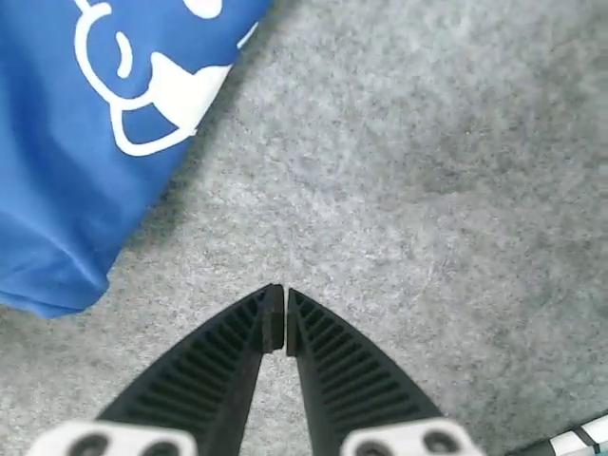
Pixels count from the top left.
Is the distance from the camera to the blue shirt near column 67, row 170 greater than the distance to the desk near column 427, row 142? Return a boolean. false
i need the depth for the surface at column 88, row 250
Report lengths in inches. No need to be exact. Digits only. 6
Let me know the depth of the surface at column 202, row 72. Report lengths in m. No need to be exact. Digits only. 0.13
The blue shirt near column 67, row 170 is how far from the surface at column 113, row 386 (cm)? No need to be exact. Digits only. 14
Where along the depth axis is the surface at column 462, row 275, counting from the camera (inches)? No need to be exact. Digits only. 8
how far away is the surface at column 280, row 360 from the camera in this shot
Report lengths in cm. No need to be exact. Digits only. 21
